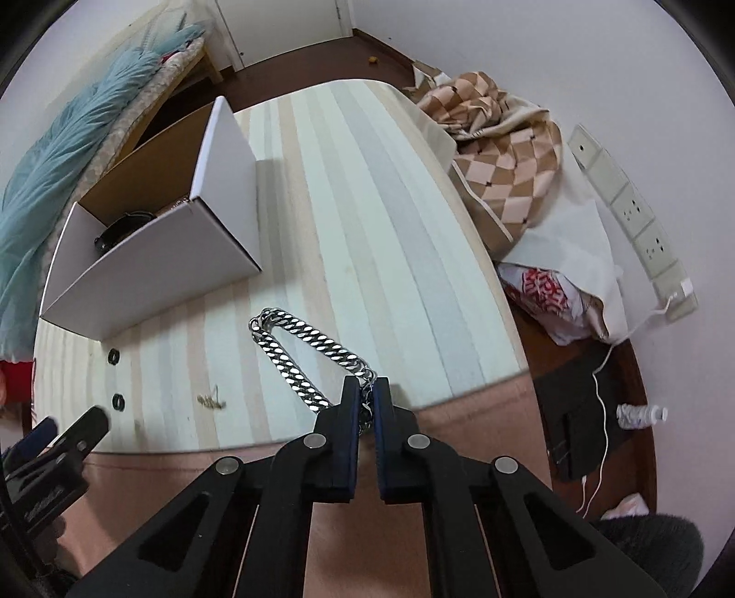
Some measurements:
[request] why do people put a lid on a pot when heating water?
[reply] a lid traps heat so the water boils faster.
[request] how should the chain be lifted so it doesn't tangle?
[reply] grip one end and lift slowly
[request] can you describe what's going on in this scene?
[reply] a dark two-fingered gripper is at a striped tabletop, with its tips at one end of a silver chain. an open white box sits on the table along with a few tiny items. around it there's bluish fabric on the left, and a checkered cloth and a row of wall sockets on the right.
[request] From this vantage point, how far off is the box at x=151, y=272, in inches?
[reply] Depth: 4.9 inches.
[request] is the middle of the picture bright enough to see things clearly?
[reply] yes, bright and fairly clear
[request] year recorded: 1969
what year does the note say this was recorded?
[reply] the note says it was recorded in 1969.
